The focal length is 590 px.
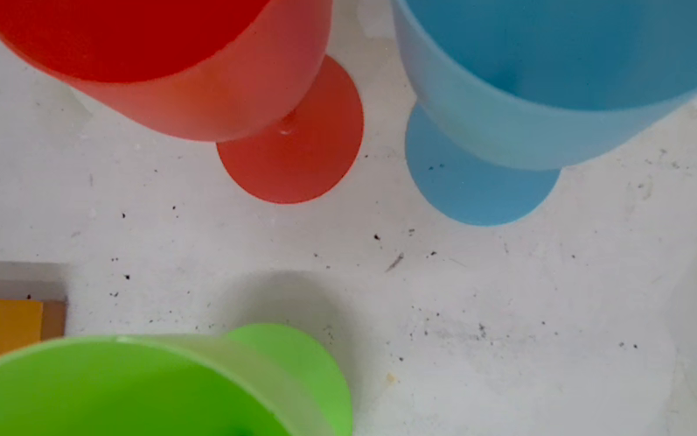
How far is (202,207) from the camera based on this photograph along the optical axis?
0.292 meters

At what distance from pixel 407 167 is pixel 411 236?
1.24 inches

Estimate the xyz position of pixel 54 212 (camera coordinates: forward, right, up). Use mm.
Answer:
(299, -149, 2)

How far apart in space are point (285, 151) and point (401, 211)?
0.208 feet

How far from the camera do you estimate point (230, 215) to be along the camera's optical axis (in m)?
0.290

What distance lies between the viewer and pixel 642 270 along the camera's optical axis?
0.877 feet

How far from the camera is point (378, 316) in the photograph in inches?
10.88

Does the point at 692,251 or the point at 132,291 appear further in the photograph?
the point at 132,291

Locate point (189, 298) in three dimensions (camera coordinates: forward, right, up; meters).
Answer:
(0.286, -0.077, -0.038)

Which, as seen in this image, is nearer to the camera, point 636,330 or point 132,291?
point 636,330

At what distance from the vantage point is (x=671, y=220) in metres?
0.269

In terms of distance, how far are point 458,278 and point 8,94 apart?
0.817 ft

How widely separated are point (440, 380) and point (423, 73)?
0.560 feet

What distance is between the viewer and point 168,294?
11.32 inches

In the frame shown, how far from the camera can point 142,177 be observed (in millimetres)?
297

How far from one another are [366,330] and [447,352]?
0.126ft

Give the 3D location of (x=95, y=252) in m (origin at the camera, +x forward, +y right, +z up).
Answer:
(0.294, -0.126, -0.017)

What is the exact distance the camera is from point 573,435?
261 mm

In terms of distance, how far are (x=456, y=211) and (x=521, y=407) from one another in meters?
0.088

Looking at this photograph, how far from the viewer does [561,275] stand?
270mm
